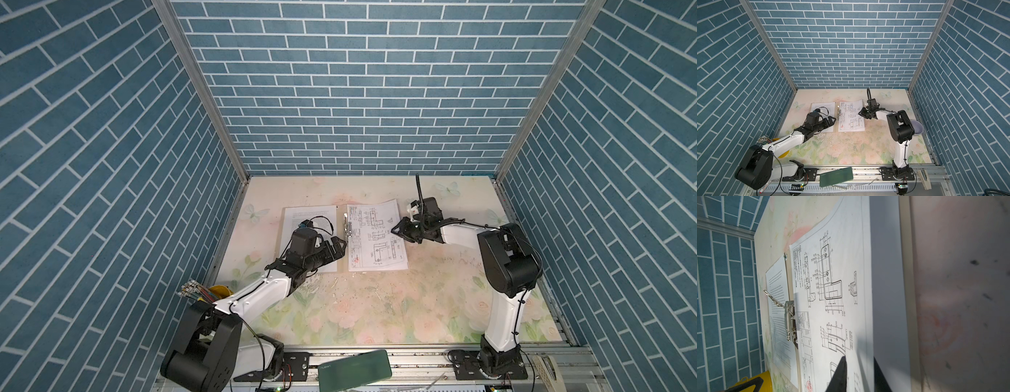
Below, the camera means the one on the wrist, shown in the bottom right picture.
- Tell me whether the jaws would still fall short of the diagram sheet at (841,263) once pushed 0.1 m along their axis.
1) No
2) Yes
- 1
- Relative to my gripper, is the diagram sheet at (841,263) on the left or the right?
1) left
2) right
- 1
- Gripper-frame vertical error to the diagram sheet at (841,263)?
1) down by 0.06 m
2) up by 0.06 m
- 2
